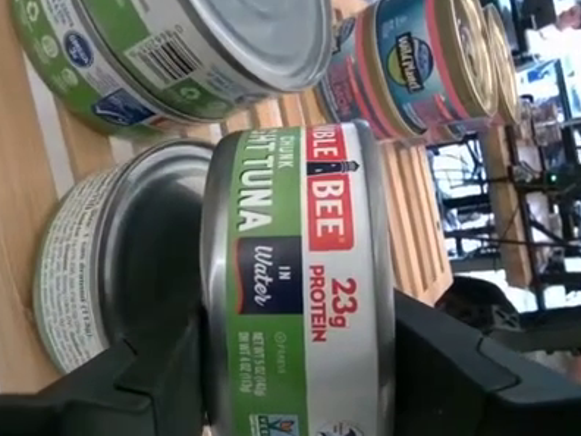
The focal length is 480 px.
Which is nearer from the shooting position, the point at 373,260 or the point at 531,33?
the point at 373,260

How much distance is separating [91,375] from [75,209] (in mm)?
70

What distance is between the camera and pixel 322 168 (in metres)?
0.089

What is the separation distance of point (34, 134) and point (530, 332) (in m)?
0.625

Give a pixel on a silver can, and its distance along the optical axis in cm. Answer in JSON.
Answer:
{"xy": [110, 267], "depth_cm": 10.7}

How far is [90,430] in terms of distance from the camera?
1.59 inches

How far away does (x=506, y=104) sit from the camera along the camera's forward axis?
0.338 metres

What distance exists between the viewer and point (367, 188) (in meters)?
0.087

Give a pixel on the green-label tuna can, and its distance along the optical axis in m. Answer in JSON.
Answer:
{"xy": [297, 303], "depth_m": 0.080}

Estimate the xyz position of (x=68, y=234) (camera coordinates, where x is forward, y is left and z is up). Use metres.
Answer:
(0.115, 0.056, -0.004)

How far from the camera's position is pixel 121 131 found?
0.150 m

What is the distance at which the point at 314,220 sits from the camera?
0.274ft

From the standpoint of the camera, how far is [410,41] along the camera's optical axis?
0.255 metres

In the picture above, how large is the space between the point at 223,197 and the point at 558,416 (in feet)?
0.194

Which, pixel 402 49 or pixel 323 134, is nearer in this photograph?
pixel 323 134

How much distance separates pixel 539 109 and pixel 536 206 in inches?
23.34

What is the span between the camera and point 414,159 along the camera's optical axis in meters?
0.427

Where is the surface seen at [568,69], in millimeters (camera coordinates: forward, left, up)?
(3523, -1929, 1037)

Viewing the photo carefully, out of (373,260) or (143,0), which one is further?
(143,0)
